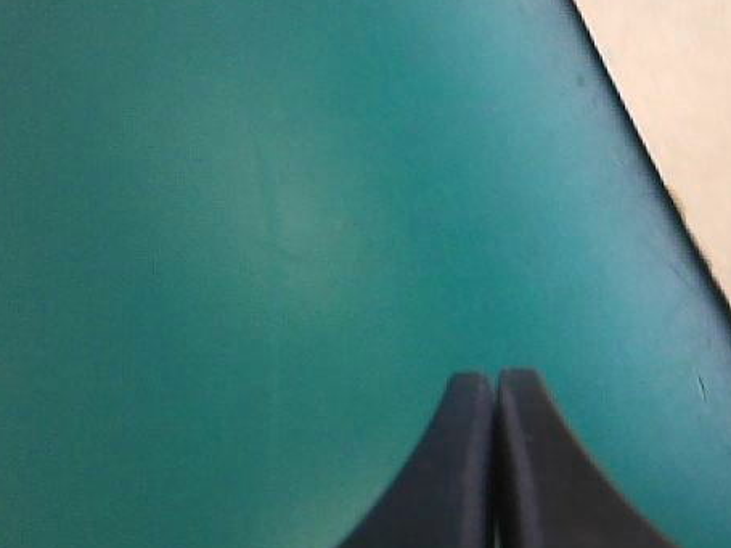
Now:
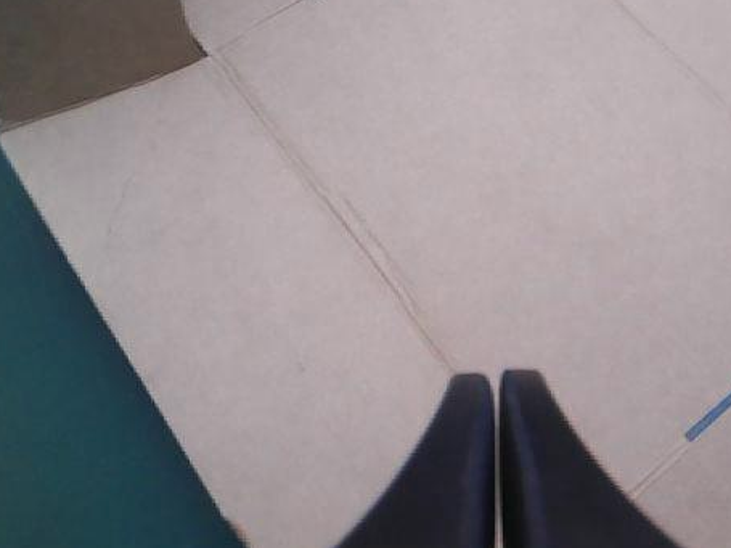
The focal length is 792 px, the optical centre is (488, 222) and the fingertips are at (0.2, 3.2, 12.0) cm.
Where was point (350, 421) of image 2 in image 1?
out of view
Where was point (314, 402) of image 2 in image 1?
out of view
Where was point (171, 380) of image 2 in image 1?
[626, 59]
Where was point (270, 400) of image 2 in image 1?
[713, 97]
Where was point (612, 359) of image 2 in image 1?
out of view
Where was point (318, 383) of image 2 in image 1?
out of view
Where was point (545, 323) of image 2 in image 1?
out of view
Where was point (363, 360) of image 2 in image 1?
out of view
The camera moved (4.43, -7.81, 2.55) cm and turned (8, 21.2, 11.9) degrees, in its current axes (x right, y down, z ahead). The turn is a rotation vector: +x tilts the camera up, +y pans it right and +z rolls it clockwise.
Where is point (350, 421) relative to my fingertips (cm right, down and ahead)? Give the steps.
Same point in image 1: out of view, so can't triangulate
Depth by eye ≈ 30.7 cm
Right of the camera = (x - centre x) * depth / focal length = (350 - 488) * 30.7 / 792 = -5.3 cm
Down from the camera = (y - centre y) * depth / focal length = (421 - 222) * 30.7 / 792 = 7.7 cm
Offset = (right, down, depth) - fingertips = (-5.3, 7.7, 30.7) - (0.2, 3.2, 12.0) = (-5.5, 4.5, 18.7) cm
Between the fingers? no
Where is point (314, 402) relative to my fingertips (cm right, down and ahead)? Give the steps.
Same point in image 1: out of view, so can't triangulate
Depth by eye ≈ 30.9 cm
Right of the camera = (x - centre x) * depth / focal length = (314 - 488) * 30.9 / 792 = -6.8 cm
Down from the camera = (y - centre y) * depth / focal length = (402 - 222) * 30.9 / 792 = 7.0 cm
Offset = (right, down, depth) - fingertips = (-6.8, 7.0, 30.9) - (0.2, 3.2, 12.0) = (-7.0, 3.8, 18.9) cm
Between the fingers? no
